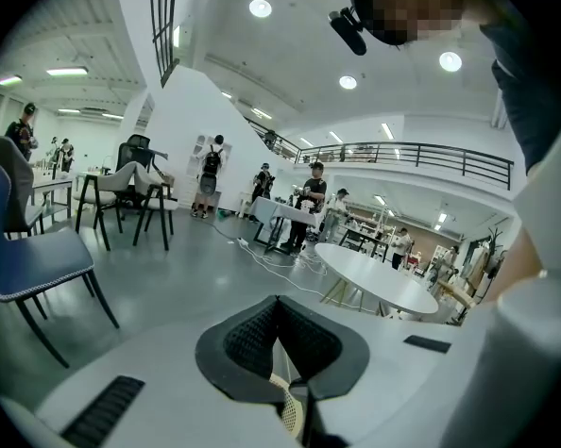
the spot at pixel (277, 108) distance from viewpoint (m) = 7.26
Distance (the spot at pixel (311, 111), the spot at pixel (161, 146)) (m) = 7.57
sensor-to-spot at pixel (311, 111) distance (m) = 6.74
